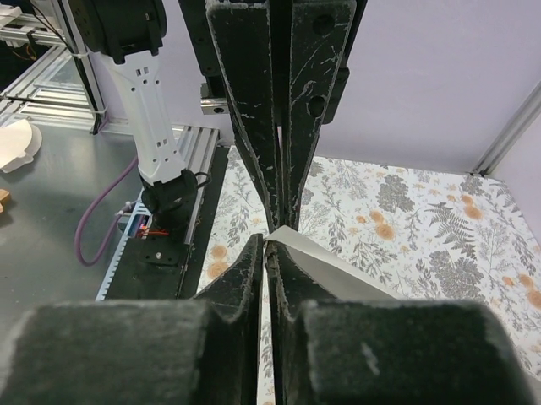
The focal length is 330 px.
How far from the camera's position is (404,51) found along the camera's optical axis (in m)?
0.687

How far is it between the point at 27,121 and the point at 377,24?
0.808 m

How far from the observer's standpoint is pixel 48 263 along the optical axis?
0.573 metres

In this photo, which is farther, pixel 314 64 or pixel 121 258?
pixel 121 258

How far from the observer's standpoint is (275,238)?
0.150 metres

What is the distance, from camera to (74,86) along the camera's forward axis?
3.059 ft

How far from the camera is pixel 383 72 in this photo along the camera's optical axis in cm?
72.6

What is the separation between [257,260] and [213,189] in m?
0.633

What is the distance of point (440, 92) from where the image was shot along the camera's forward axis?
752 mm

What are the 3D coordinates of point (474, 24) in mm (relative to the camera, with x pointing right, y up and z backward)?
(402, 351, -642)

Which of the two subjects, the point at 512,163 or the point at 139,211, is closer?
the point at 139,211

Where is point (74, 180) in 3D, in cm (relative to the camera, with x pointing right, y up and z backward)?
(-41.6, 5.1, -70.4)

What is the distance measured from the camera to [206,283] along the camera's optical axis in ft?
1.906

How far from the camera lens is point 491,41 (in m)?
0.662

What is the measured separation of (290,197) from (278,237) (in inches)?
0.82

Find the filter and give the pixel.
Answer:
(338,272)

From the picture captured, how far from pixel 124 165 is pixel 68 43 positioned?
0.895 feet

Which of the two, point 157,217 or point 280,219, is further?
point 157,217
